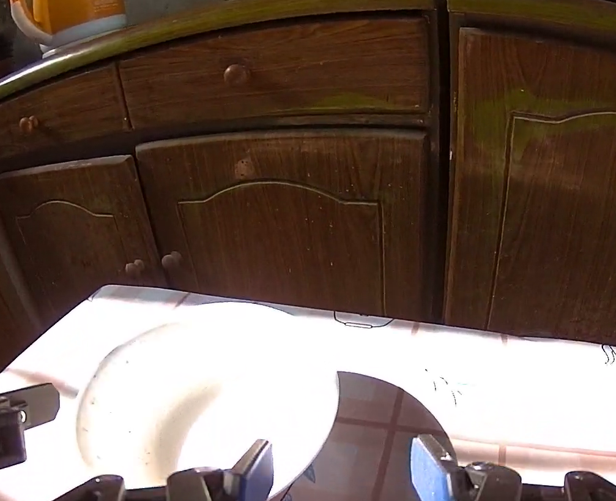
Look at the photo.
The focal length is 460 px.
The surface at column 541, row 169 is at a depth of 15.9 in.
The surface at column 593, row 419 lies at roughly 9.0 in from the camera.
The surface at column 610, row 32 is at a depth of 12.1 in.
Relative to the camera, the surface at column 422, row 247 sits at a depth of 19.8 in.
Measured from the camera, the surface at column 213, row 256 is 23.8 in away.
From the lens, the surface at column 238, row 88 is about 18.7 in away.
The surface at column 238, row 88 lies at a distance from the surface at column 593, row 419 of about 17.7 in.
